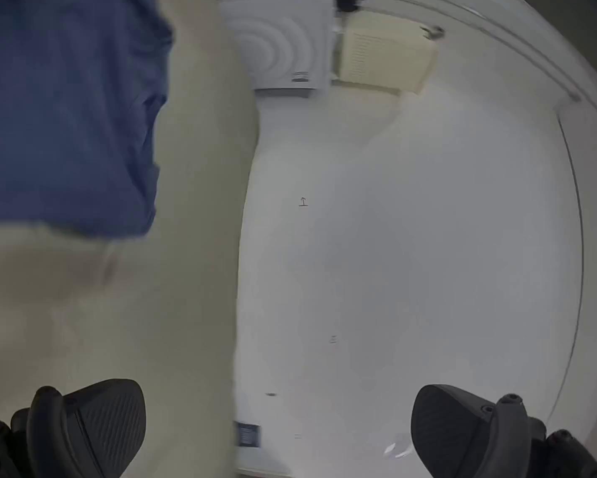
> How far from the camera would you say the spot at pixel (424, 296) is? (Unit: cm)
Depth: 105.3 centimeters.
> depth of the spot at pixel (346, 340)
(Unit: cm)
I'd estimate 105.1 centimeters.
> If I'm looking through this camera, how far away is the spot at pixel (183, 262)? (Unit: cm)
53.0 centimeters, roughly.
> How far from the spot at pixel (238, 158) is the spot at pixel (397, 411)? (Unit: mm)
Straight line: 1461 millimeters.
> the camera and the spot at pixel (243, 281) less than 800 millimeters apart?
No.
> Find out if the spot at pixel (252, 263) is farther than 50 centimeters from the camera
Yes.
